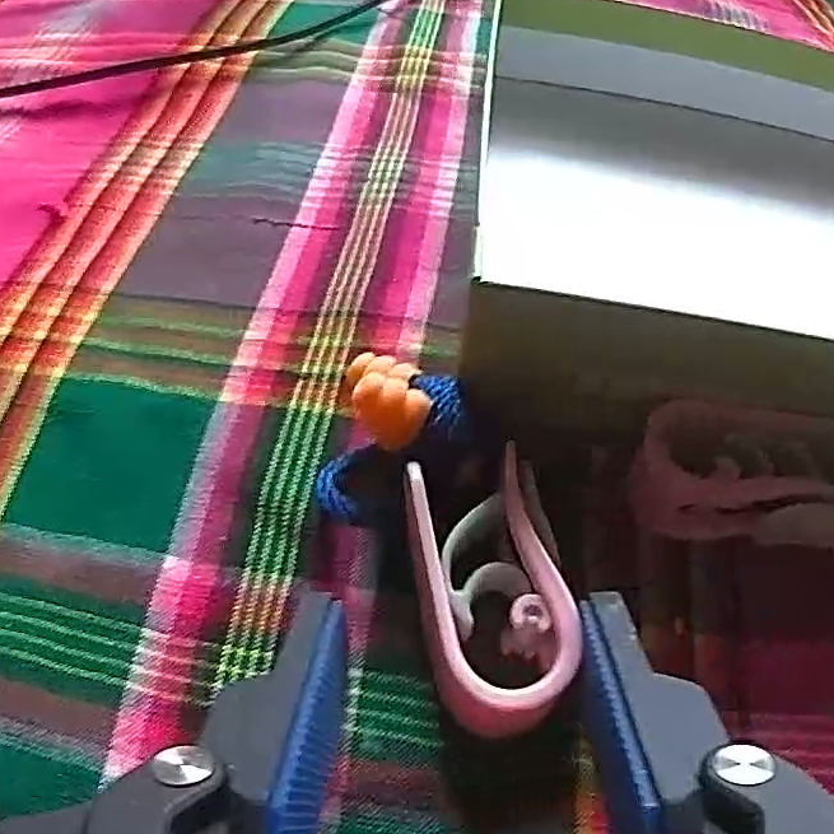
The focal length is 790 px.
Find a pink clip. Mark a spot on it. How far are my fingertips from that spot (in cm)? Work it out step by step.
Where the fingertips would meet: at (456, 620), depth ≈ 13.1 cm
Pink clip: at (540, 633), depth ≈ 12.1 cm
Forward = object depth − fingertip depth = 12.1 − 13.1 = -1.0 cm
Right of the fingertips ≈ 1.3 cm
Down from the fingertips ≈ 0.0 cm
Straight-line distance = √(forward² + right² + down²) = √((-1.0)² + 1.3² + 0.0²) = 1.6 cm
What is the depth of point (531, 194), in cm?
20.3
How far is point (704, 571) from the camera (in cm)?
14.1
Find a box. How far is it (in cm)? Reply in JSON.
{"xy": [711, 208], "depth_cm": 21.0}
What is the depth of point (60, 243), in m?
0.179
